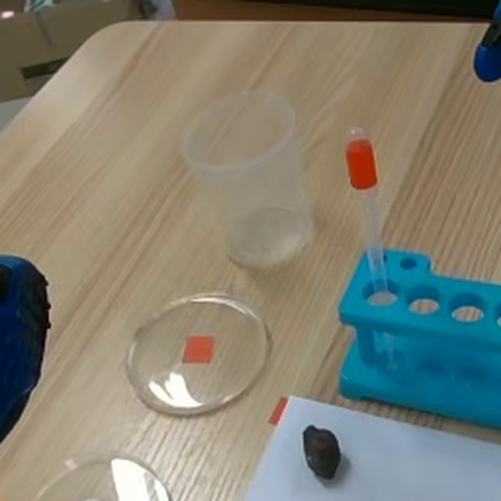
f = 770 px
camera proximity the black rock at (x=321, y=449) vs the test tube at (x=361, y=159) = The test tube
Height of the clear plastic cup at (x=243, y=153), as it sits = 92 millimetres
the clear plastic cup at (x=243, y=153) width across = 64 millimetres
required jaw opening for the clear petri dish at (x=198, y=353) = 91 millimetres
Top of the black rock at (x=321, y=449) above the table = 22 millimetres
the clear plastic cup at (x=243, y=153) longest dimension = 116 millimetres
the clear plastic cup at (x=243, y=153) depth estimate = 525 millimetres
